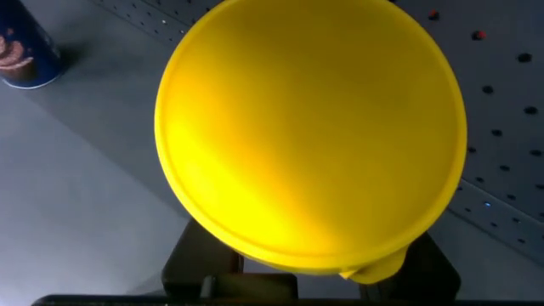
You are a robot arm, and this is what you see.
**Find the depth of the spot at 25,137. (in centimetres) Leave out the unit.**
29.1

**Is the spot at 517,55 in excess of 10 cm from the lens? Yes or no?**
Yes.

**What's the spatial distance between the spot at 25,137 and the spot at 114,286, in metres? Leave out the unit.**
0.189

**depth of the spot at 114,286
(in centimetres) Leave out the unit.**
22.7

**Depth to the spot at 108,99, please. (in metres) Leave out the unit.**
0.318

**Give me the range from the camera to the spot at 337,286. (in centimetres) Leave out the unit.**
23.7

